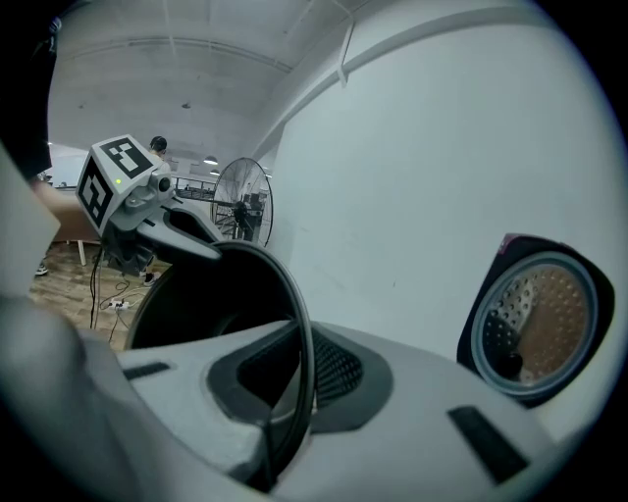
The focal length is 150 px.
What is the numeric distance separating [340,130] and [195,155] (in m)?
5.757

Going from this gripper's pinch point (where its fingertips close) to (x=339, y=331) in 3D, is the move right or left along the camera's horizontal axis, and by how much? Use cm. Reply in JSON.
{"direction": "right", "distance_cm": 2.8}

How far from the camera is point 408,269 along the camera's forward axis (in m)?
0.365

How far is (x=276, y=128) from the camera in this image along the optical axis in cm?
154.0

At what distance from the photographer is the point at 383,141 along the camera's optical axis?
43.3cm

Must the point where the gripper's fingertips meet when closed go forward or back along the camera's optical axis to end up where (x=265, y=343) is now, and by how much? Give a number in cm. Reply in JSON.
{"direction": "back", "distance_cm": 3.4}

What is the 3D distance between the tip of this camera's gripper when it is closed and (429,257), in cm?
38.9

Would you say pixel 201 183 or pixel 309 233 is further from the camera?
pixel 201 183

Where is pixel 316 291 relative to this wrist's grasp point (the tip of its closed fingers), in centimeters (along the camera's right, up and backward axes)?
(5.2, -14.8, -60.0)

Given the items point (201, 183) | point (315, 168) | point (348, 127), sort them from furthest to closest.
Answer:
point (201, 183) > point (315, 168) > point (348, 127)

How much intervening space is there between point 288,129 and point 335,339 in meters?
1.750

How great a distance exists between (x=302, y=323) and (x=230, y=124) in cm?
460.8

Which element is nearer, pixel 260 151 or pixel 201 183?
pixel 260 151

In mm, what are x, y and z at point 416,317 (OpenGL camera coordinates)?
(296, -180, -327)

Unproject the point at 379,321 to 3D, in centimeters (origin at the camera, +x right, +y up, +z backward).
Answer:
(23.0, -22.5, -41.8)

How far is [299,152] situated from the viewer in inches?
39.04

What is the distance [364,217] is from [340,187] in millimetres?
204

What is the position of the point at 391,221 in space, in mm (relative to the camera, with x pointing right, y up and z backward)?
(261, 93, -419)

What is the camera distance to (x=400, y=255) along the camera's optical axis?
1.271 ft

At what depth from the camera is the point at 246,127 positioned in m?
2.958

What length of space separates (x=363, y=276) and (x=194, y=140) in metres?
5.613

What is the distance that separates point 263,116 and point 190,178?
14.061 ft

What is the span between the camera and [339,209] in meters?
0.618

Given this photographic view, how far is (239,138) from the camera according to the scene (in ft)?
11.004

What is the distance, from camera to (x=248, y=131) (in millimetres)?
3113

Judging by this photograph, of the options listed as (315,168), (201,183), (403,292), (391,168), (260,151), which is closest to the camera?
(403,292)

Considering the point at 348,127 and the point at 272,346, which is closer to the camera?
the point at 272,346
